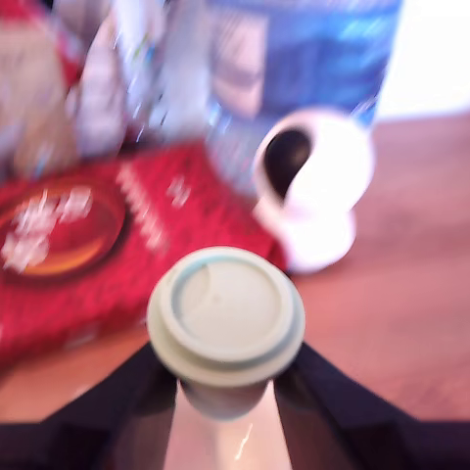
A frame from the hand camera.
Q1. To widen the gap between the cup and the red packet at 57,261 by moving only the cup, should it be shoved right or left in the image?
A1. Right.

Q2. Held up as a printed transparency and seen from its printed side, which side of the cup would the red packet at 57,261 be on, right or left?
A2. Left.

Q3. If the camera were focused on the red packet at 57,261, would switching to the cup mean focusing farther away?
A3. No.

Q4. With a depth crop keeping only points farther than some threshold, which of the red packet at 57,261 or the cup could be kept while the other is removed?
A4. The red packet.

